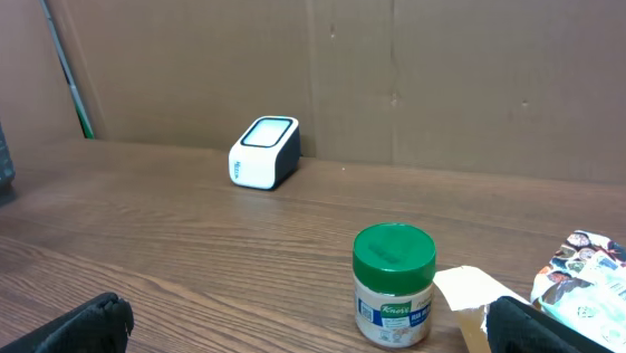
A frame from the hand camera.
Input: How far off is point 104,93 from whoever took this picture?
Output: 933 mm
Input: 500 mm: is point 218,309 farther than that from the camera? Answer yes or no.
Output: no
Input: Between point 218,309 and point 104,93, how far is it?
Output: 810 mm
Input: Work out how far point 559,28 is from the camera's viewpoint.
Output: 466 mm
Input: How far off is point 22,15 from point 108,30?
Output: 244 mm
